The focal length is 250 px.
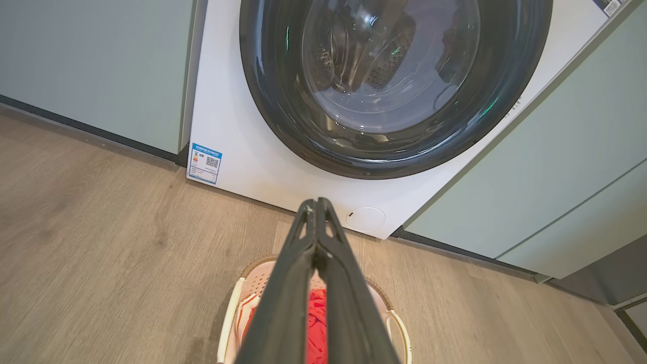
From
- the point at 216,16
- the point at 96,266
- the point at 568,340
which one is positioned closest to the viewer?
the point at 216,16

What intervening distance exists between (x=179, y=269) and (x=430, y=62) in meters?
0.62

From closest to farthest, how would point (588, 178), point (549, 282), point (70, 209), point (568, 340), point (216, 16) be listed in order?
point (216, 16) → point (70, 209) → point (588, 178) → point (568, 340) → point (549, 282)

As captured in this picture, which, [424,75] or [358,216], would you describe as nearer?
[424,75]

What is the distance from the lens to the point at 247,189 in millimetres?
631

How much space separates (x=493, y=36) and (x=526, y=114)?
8.16 inches

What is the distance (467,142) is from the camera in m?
0.47

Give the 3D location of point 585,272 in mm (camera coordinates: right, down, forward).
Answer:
(1256, 464, 1109)

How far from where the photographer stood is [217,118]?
1.632 ft

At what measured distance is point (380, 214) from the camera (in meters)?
0.68

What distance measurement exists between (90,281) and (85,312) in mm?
53

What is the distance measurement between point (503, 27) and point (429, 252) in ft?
2.29

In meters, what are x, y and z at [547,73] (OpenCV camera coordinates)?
(0.410, -0.185, 0.431)

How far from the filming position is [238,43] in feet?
1.32

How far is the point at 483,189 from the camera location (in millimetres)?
630

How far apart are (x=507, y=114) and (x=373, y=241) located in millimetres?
485

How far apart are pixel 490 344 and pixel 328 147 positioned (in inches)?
28.72

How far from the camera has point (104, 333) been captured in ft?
1.23

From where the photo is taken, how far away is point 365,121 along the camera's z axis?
49.9cm

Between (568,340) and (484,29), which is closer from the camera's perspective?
(484,29)

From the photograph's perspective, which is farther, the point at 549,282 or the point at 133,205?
the point at 549,282

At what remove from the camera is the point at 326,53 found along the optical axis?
43.2 centimetres

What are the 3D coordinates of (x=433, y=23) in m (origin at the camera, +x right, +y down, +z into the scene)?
(0.182, -0.248, 0.395)
